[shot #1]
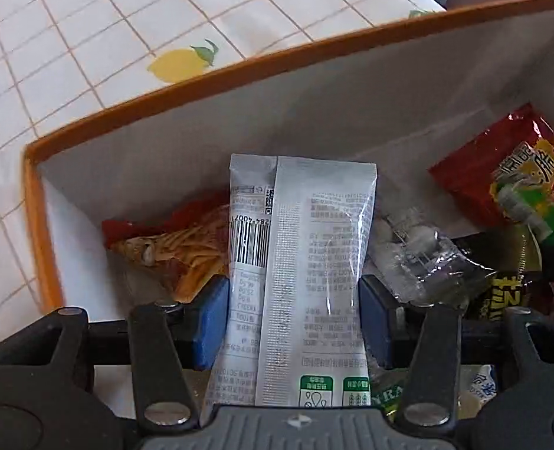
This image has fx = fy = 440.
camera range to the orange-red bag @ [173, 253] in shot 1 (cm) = 19.1
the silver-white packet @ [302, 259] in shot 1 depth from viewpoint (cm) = 15.2
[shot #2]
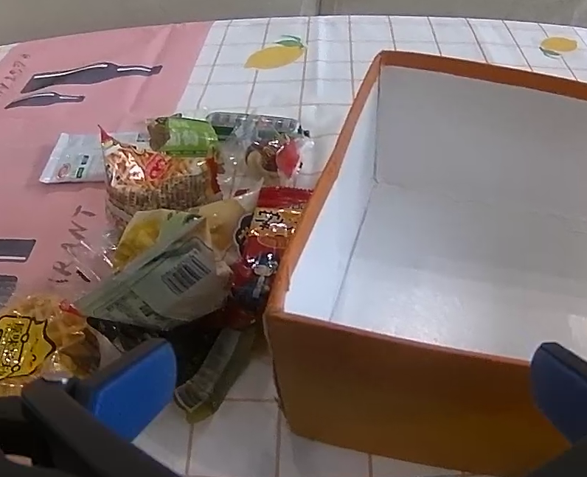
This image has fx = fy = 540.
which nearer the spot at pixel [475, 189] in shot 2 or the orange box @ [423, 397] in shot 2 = orange box @ [423, 397] in shot 2
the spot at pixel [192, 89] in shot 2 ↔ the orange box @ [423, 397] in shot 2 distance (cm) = 41.5
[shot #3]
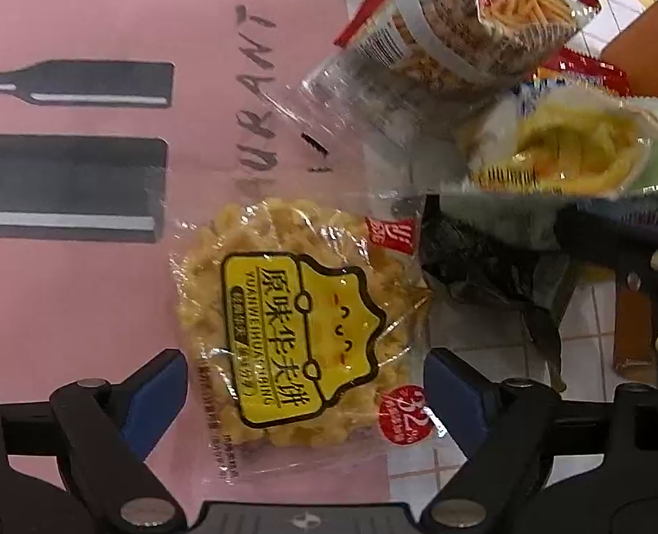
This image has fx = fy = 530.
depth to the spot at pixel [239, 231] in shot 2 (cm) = 29.4
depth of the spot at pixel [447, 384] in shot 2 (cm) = 20.1
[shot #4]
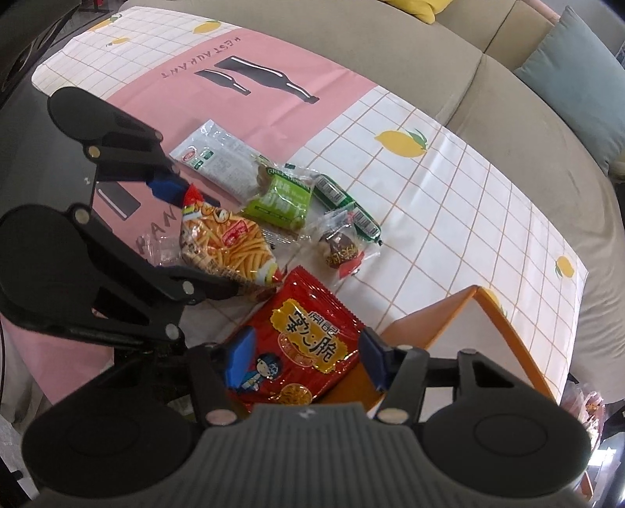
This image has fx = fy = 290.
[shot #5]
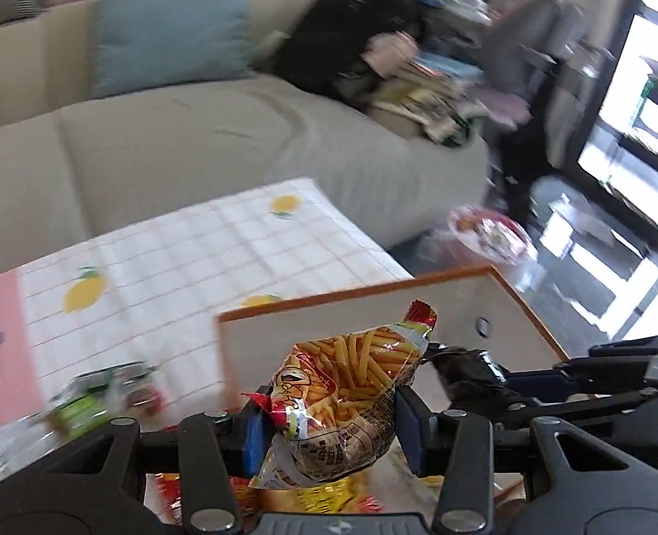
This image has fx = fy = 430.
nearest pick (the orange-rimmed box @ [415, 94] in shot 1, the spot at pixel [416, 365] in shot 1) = spot at pixel [416, 365] in shot 1
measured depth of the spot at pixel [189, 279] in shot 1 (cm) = 18.4
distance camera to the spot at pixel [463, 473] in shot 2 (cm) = 26.0
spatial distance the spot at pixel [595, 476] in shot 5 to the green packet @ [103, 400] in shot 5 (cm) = 39.0
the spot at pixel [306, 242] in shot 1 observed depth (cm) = 15.5
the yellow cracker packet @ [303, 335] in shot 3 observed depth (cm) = 16.6
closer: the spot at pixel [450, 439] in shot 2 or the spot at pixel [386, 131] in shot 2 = spot at pixel [450, 439] in shot 2
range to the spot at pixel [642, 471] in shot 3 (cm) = 6.5
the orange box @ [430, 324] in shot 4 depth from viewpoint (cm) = 15.7
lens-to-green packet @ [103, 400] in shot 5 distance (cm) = 34.1
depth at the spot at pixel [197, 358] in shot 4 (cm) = 8.3
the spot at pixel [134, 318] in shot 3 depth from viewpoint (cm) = 17.8
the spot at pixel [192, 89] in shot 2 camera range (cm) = 53.4
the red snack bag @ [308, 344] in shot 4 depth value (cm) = 21.1
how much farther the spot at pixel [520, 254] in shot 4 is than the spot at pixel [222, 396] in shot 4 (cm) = 25.6
